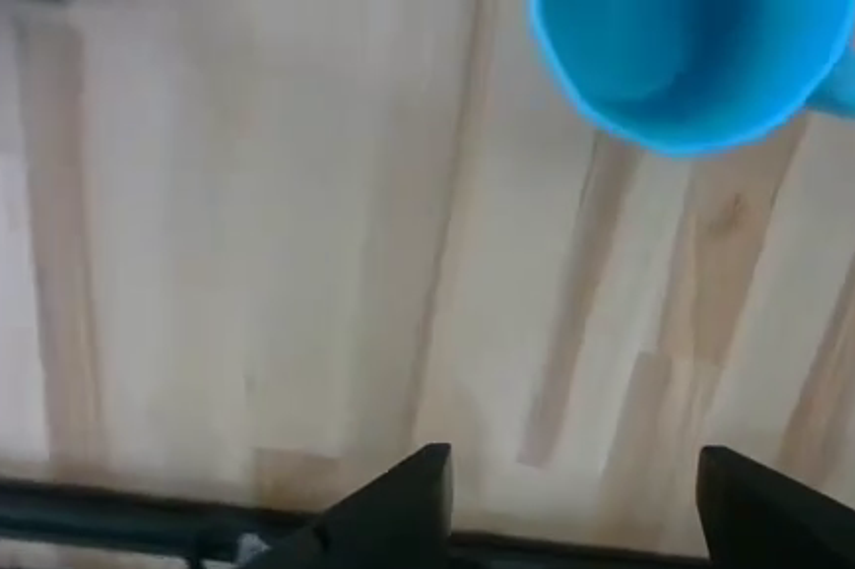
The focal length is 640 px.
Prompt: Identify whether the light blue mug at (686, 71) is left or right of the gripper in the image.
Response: The light blue mug at (686, 71) is positioned to the gripper's right.

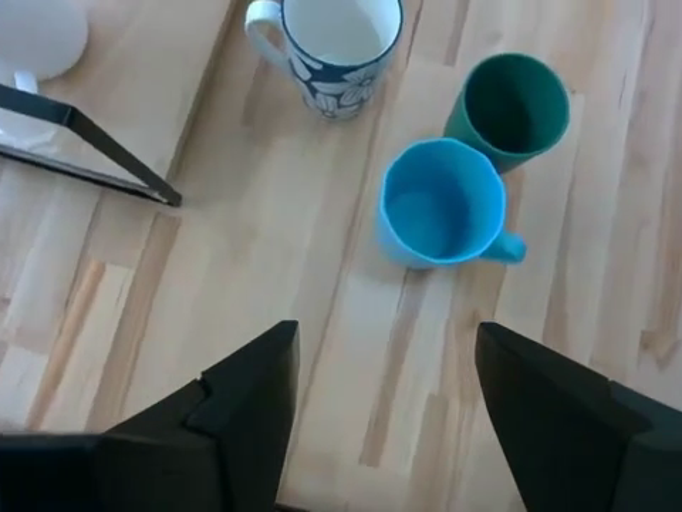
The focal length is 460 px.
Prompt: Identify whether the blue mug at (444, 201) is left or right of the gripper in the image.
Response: The blue mug at (444, 201) is positioned to the gripper's right.

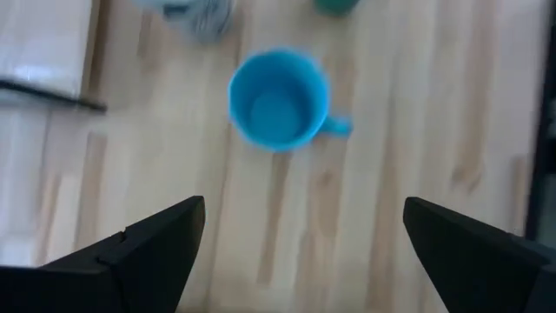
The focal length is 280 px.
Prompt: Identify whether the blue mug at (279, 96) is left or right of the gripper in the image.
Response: The blue mug at (279, 96) is positioned to the gripper's left.

